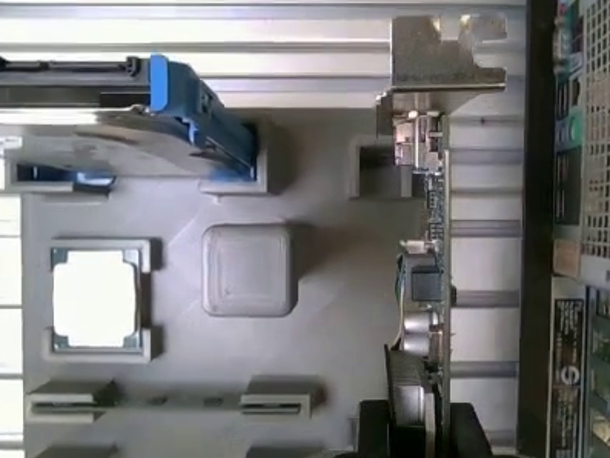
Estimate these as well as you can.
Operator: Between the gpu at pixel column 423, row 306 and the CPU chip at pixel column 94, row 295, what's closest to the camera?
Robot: gpu
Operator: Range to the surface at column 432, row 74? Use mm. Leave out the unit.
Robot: 127
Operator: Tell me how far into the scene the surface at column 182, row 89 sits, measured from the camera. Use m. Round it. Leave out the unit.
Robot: 0.18
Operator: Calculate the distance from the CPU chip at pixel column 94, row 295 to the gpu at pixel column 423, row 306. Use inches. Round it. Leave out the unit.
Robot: 9
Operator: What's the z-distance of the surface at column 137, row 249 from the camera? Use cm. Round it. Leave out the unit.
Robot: 33
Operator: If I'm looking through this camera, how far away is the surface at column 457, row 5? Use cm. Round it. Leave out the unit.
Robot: 33
